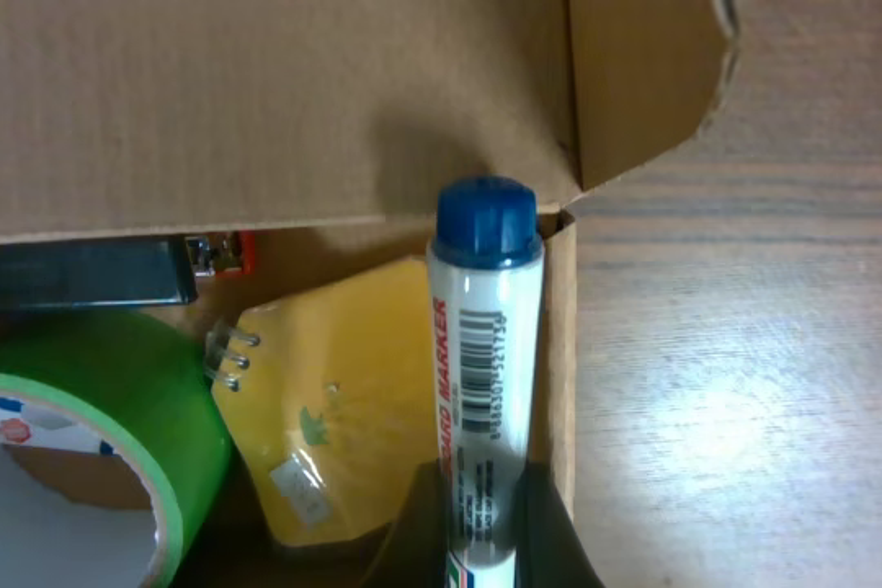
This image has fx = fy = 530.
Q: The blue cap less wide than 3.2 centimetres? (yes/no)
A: yes
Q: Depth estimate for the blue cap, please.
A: approx. 6.9 centimetres
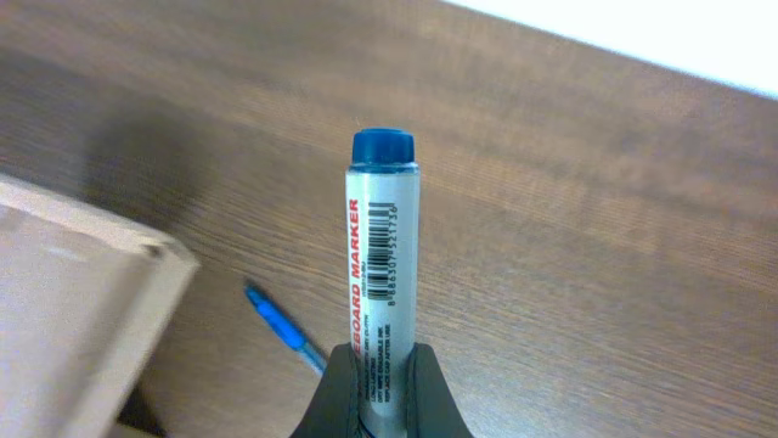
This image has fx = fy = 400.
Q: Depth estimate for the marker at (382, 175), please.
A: approx. 7.3 centimetres
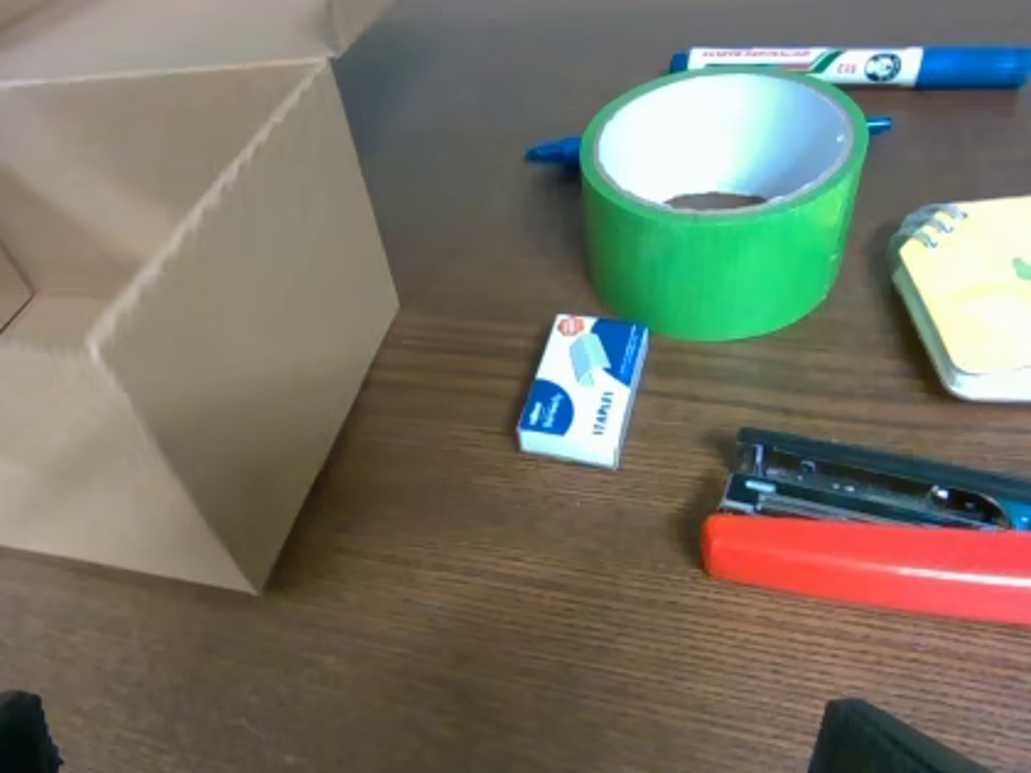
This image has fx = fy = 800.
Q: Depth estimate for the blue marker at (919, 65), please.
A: approx. 32.4 centimetres
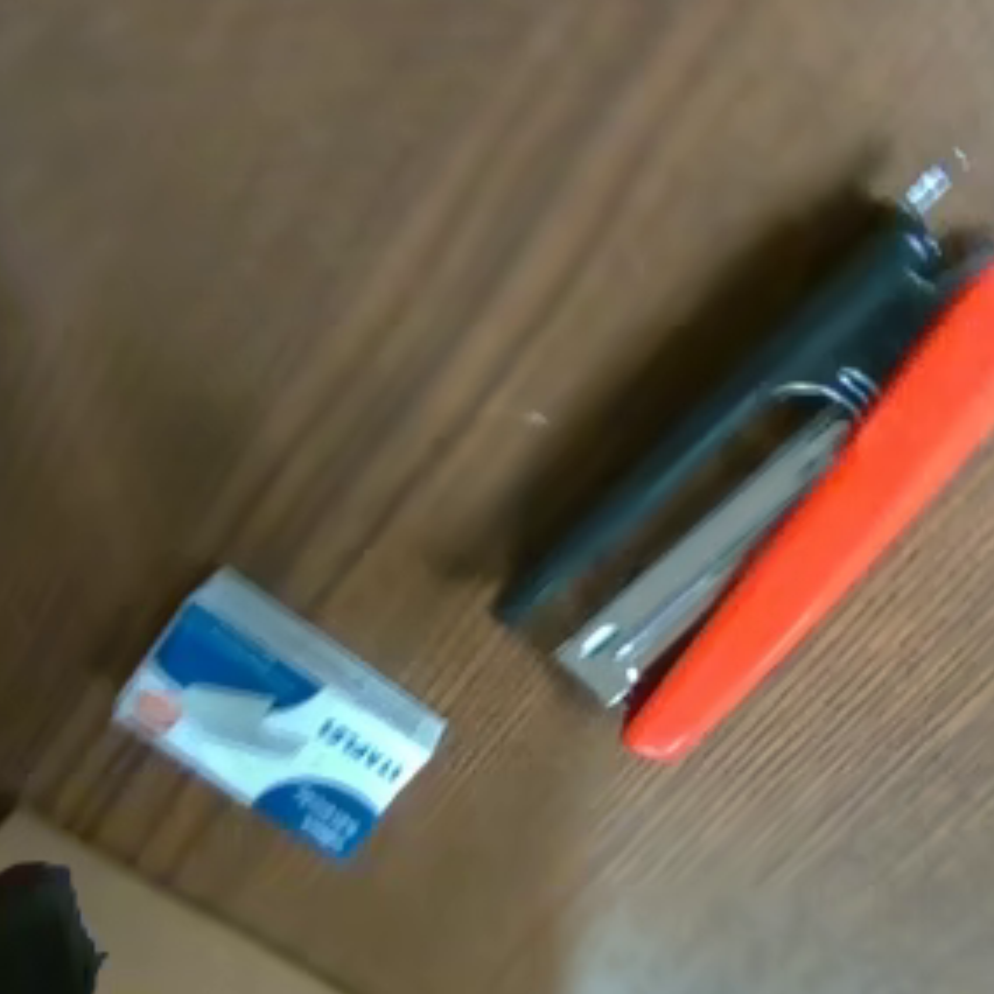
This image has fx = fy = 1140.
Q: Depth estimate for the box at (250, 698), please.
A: approx. 20.5 centimetres
